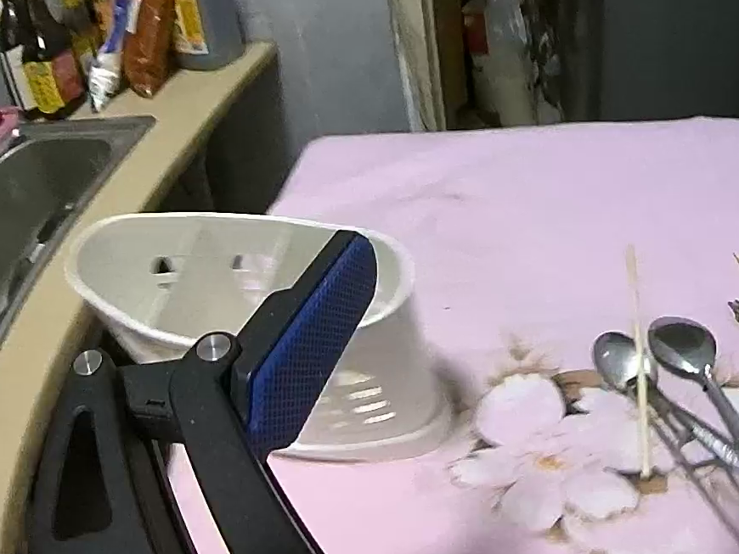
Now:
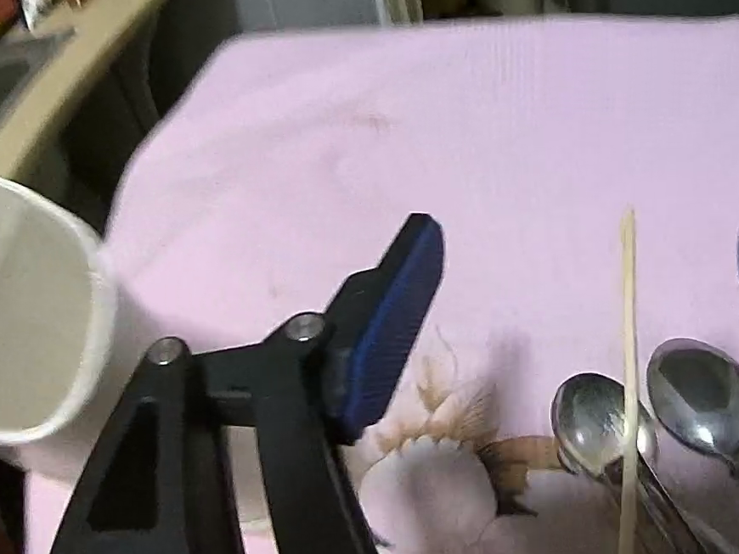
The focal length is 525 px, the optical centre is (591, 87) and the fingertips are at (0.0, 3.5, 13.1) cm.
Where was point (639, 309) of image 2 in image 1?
[641, 299]
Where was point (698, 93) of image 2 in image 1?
[675, 171]
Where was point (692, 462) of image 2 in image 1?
[679, 382]
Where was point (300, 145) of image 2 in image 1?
[406, 213]
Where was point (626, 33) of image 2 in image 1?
[624, 132]
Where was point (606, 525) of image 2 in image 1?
[632, 418]
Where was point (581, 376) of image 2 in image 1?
[607, 334]
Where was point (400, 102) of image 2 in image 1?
[473, 183]
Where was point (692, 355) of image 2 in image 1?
[677, 325]
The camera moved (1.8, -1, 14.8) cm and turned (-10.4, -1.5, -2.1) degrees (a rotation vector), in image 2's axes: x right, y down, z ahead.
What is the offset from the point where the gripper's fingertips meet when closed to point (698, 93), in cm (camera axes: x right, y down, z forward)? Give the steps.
Same point in image 1: (675, 171)
Lens distortion: too large to triangulate
Depth by eye ≈ 31.7 cm
Right of the camera = (x − centre x) × depth / focal length = (698 − 591) × 31.7 / 525 = 6.5 cm
Down from the camera = (y − centre y) × depth / focal length = (93 − 87) × 31.7 / 525 = 0.4 cm
Offset = (right, down, depth) − fingertips = (6.5, 0.4, 31.7) − (0.0, 3.5, 13.1) = (6.5, -3.1, 18.6) cm
Would closing now pinch that exact spot? no
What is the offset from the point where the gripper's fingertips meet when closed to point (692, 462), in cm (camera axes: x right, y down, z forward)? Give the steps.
Same point in image 1: (679, 382)
Lens distortion: too large to triangulate
Depth by eye ≈ 15.0 cm
Right of the camera ≈ 3.6 cm
Down from the camera ≈ 13.5 cm
Offset = (right, down, depth) − fingertips = (3.6, 13.5, 15.0) − (0.0, 3.5, 13.1) = (3.6, 10.0, 1.9) cm
Would closing now pinch that exact spot? no
